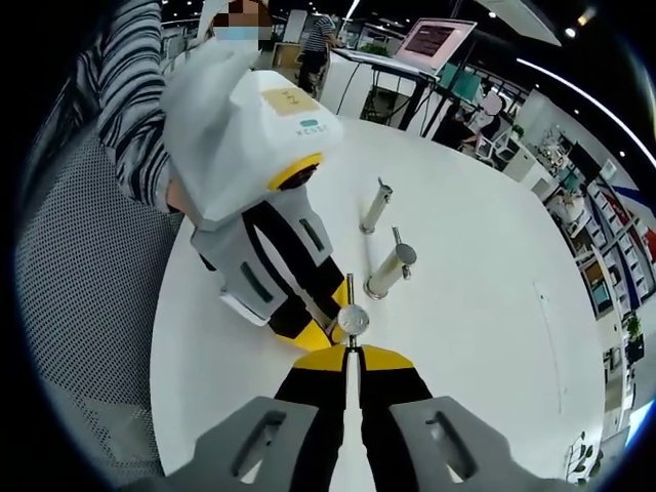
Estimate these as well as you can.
What depth does the camera see pixel (474, 226) at?
32.9 cm

Of the two, pixel (243, 270) and pixel (373, 259), which is closest to the camera?
pixel (243, 270)

closer to camera: pixel (419, 287) or pixel (221, 107)?
pixel (221, 107)

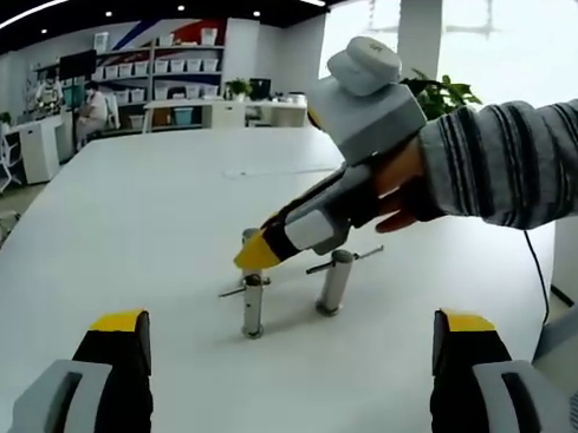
What depth does the camera see pixel (99, 60) at?
328.7 cm

Of the two, pixel (206, 397) and pixel (280, 149), which is closest to the camera?
pixel (206, 397)

closer to camera: pixel (388, 315) or pixel (187, 59)?
pixel (388, 315)

